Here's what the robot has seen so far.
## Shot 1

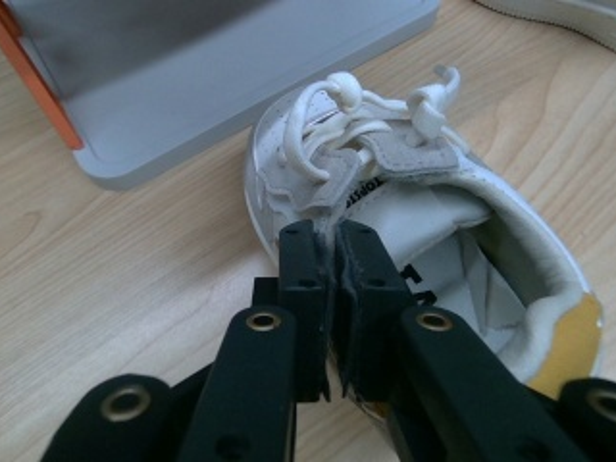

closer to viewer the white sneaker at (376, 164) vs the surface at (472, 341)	the surface at (472, 341)
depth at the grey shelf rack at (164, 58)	9.8 inches
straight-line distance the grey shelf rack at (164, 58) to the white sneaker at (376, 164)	6.9 inches
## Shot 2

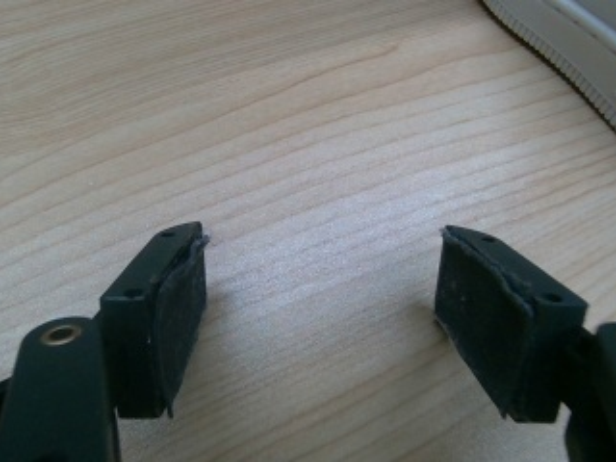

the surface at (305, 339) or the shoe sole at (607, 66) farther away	the shoe sole at (607, 66)
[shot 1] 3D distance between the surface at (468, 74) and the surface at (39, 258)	10.1 inches
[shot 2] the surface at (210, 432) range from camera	3.6 inches
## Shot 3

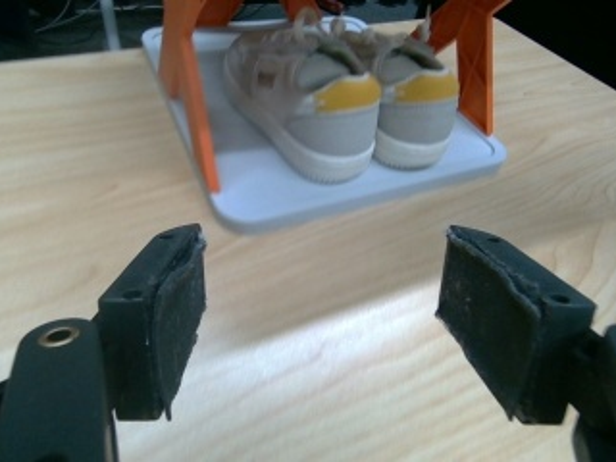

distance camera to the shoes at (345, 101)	10.1 inches
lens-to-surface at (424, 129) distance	11.5 inches
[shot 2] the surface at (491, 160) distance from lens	5.4 inches
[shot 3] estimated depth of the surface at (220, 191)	10.4 inches
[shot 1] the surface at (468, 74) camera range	9.9 inches
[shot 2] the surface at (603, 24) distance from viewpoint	5.5 inches
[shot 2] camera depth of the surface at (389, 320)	4.3 inches
